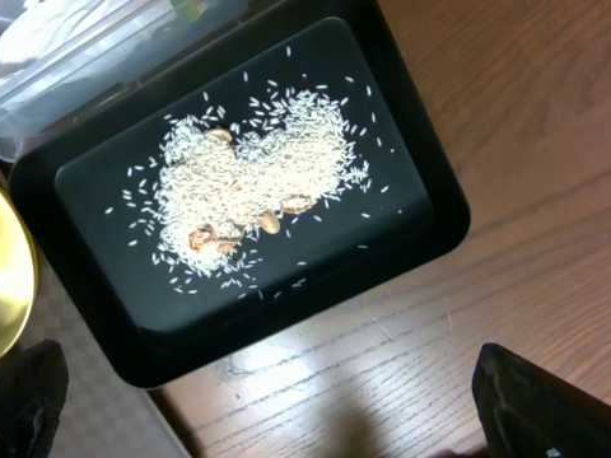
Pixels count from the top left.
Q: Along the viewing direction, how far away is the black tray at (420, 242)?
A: It's about 311 millimeters away.
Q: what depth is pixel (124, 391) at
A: The camera is 330 millimeters from pixel (124, 391).
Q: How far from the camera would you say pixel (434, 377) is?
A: It's roughly 342 millimeters from the lens.
